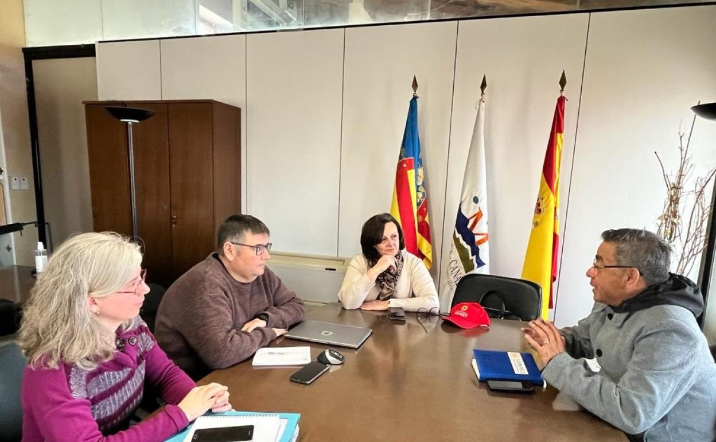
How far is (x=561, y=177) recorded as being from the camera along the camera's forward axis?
315cm

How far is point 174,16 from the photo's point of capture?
3932mm

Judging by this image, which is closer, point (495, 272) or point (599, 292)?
point (599, 292)

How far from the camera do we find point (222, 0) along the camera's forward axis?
3789 mm

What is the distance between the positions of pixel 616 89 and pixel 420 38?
147 cm

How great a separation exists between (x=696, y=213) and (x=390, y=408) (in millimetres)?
2849

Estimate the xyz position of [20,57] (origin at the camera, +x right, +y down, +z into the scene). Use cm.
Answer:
(-348, -169, 433)

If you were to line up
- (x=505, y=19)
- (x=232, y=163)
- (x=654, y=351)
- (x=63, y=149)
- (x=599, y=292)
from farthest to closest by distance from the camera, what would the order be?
(x=63, y=149) → (x=232, y=163) → (x=505, y=19) → (x=599, y=292) → (x=654, y=351)

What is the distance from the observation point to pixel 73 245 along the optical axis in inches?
45.4

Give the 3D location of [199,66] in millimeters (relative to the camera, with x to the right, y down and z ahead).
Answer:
(-1445, -1409, 3842)

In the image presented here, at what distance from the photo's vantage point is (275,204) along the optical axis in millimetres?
3838

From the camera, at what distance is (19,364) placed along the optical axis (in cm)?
136

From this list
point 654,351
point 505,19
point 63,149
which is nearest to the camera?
point 654,351

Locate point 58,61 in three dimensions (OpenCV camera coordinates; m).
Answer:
(-3.09, -1.65, 4.34)

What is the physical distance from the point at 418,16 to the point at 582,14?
3.89ft

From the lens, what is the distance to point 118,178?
3.77 meters

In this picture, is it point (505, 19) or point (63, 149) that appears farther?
point (63, 149)

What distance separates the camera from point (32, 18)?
14.0ft

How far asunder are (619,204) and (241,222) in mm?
2708

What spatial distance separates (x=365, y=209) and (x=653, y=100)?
7.33 feet

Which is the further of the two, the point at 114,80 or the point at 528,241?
the point at 114,80

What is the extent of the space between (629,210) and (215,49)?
3.65 metres

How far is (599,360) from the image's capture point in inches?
58.5
